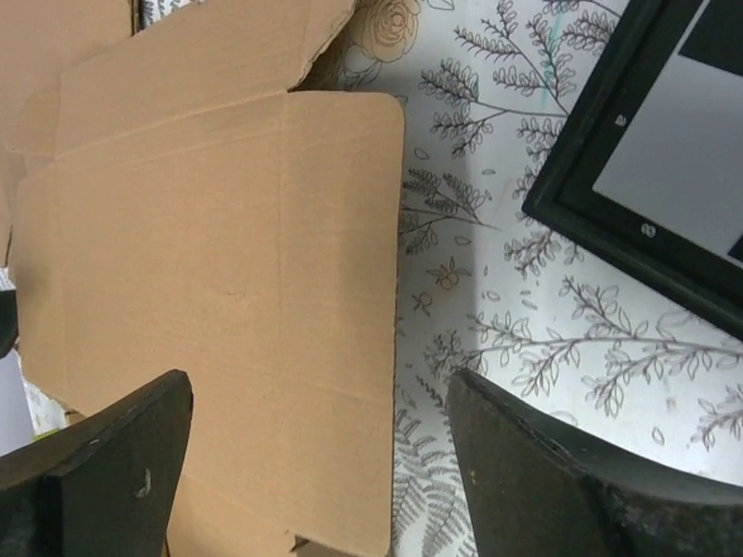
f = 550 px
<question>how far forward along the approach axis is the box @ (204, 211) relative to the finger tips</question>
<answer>Roughly 4.4in</answer>
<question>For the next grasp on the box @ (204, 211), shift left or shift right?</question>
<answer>Left</answer>
